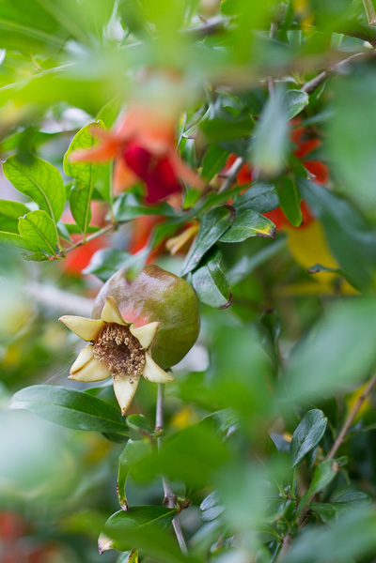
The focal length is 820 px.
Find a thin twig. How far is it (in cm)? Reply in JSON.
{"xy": [164, 480], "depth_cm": 33.1}
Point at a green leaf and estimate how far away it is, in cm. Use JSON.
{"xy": [70, 408], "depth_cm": 32.6}
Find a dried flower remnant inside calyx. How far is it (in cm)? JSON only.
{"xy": [116, 352], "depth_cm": 33.0}
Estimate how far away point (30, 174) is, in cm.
33.1
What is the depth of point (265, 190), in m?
0.335
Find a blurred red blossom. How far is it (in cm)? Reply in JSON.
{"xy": [307, 164], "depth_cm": 40.0}
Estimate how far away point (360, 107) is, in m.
0.221
